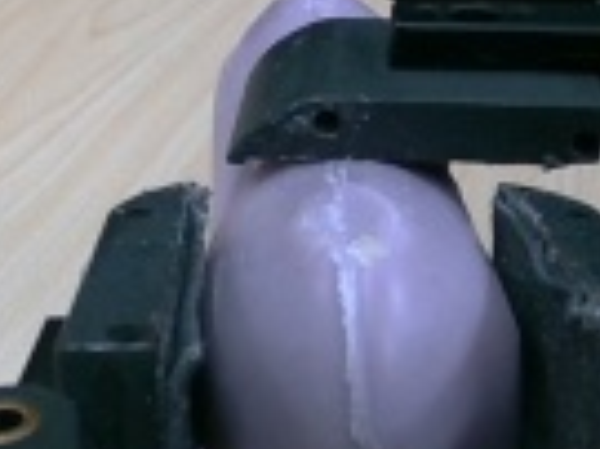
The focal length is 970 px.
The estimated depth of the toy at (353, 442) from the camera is 7.7 cm.
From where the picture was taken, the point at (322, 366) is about 7.9 cm away.
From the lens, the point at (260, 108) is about 8.9 cm away.
